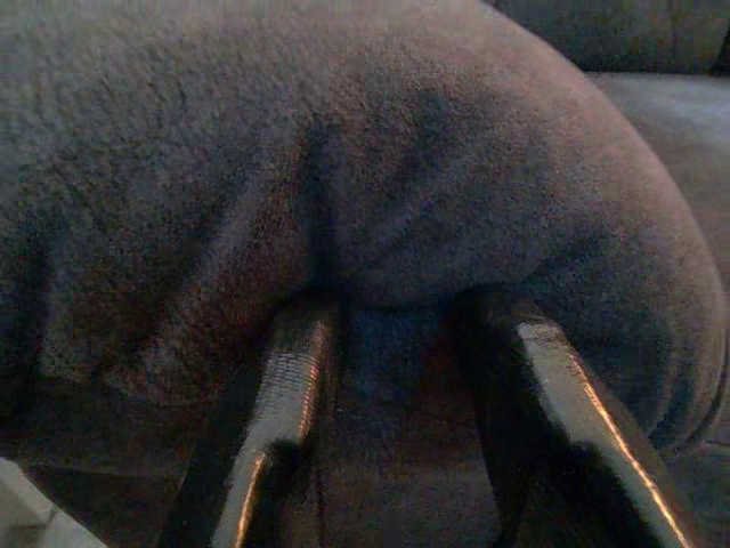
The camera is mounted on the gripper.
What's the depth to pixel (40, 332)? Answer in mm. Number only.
74
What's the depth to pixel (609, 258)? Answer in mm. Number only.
99
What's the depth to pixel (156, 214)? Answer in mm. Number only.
70
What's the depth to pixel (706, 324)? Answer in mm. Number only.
111
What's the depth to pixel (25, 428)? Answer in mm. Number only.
90
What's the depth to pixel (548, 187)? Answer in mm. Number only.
92
